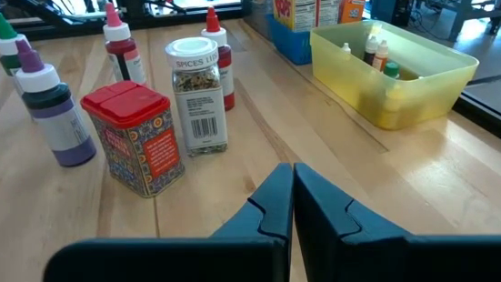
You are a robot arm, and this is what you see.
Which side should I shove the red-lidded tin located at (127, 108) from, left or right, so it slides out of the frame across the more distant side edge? left
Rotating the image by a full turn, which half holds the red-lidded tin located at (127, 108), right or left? left
